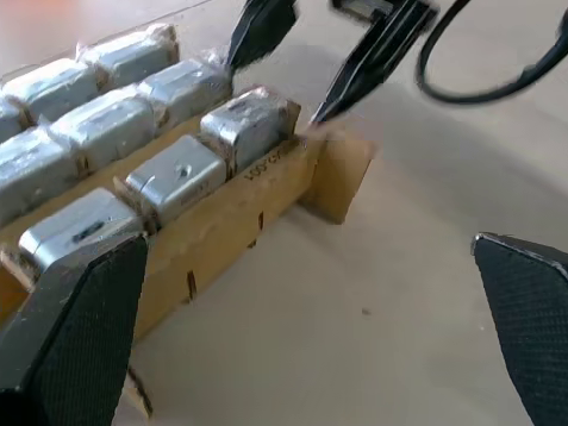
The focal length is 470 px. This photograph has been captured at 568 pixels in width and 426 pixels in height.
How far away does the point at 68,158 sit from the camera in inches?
7.42

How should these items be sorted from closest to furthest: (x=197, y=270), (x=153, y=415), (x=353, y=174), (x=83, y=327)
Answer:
(x=83, y=327), (x=153, y=415), (x=197, y=270), (x=353, y=174)

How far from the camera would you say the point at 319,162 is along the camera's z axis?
0.238 m

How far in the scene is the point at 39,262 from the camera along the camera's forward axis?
0.156m

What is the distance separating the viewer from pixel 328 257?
8.86 inches

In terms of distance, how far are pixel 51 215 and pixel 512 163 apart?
10.37 inches

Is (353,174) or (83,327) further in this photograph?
(353,174)

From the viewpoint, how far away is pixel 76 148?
19.1 centimetres

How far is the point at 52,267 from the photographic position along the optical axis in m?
0.076

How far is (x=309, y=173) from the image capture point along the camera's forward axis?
9.32 inches

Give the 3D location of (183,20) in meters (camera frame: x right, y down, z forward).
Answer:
(-0.079, -0.152, 0.368)

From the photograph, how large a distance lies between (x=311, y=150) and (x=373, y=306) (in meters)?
0.078

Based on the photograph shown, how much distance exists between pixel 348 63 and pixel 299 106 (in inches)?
1.23

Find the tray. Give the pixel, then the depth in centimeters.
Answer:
(235, 217), 19.7 centimeters

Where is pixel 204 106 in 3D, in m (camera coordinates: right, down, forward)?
(-0.041, -0.055, 0.240)

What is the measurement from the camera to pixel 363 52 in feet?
0.711

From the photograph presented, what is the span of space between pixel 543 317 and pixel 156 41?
244mm

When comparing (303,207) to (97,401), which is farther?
(303,207)
